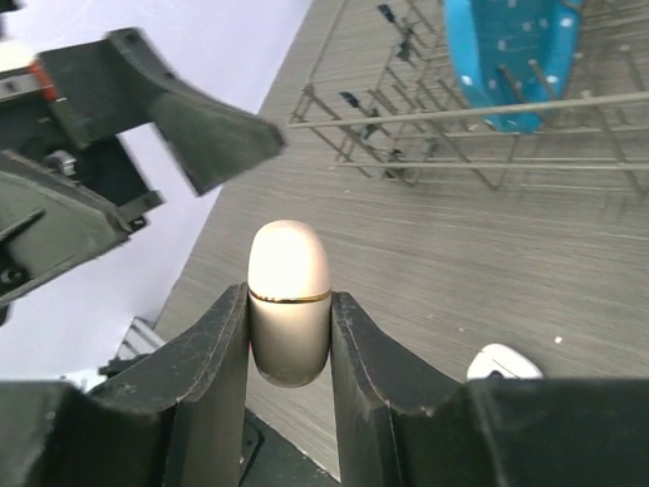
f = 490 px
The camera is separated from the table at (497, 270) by 43.7 cm.
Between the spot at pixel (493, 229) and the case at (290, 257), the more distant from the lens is the spot at pixel (493, 229).
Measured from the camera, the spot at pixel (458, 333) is 43.8 cm away.
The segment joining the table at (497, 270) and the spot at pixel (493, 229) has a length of 4.2 cm.
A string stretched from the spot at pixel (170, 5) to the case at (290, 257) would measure 79.0 cm.
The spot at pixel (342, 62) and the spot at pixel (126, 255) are 46.6 cm apart.
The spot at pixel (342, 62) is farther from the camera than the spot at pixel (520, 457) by 69.5 cm.
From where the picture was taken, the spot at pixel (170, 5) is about 77.4 cm away.
